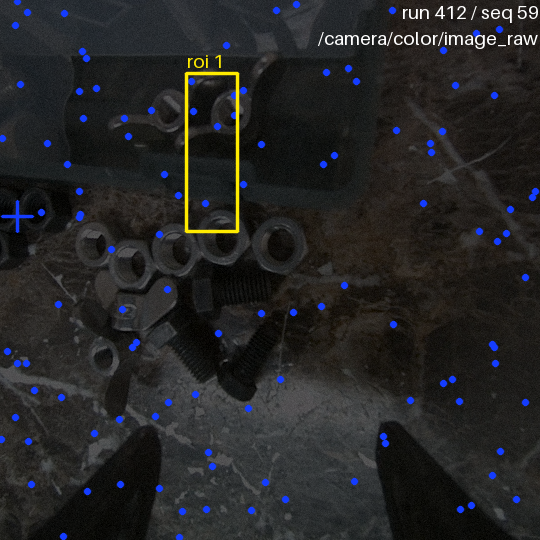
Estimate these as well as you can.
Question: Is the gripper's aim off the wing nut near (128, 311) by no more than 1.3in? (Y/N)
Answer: N

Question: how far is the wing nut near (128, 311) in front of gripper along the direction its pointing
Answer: 2.3in

